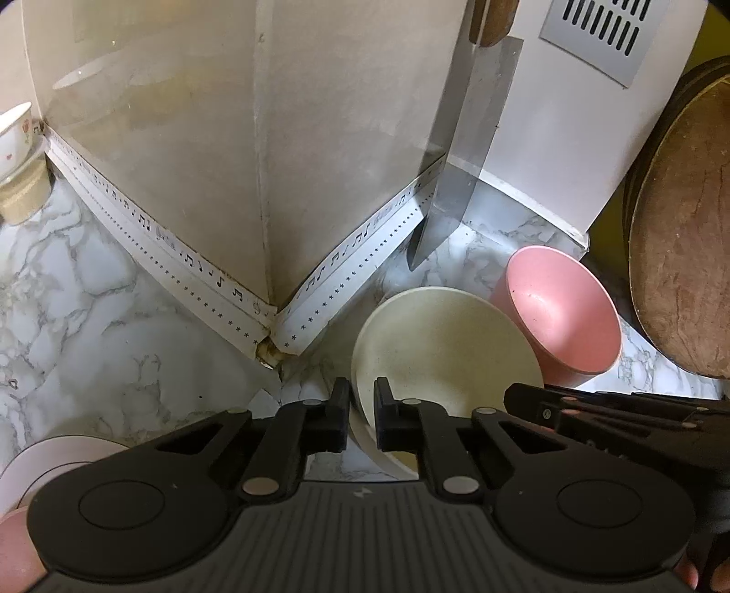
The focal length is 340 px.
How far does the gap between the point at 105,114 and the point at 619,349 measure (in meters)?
0.37

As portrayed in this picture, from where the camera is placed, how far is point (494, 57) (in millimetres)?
154

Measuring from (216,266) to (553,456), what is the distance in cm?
16.0

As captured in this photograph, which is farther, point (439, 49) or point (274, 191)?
point (439, 49)

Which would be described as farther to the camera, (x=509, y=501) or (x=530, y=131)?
(x=530, y=131)

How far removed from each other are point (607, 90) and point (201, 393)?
0.36m

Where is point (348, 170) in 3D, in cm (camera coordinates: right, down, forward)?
(-0.5, -5.7, 14.0)

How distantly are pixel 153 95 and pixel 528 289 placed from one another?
29.1 centimetres

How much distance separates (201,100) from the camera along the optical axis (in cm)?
8.3

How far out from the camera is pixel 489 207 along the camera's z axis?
0.983ft

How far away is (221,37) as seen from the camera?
0.205 ft

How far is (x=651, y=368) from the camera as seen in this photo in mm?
264

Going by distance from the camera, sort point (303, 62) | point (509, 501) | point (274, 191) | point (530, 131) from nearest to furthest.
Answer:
point (509, 501) < point (303, 62) < point (274, 191) < point (530, 131)

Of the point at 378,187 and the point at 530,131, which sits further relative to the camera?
the point at 530,131

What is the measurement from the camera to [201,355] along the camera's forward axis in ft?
0.68

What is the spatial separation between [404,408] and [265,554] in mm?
71

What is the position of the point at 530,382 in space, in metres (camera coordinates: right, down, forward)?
(0.095, 0.045, 0.171)

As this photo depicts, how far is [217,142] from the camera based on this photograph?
0.09 m

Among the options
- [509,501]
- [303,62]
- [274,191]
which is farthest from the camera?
[274,191]

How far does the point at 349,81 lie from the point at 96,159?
0.22 m

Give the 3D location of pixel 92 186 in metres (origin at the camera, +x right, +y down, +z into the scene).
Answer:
(-0.222, -0.096, 0.205)

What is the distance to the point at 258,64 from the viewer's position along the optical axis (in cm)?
6.6

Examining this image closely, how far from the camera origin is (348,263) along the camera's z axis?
0.20 m
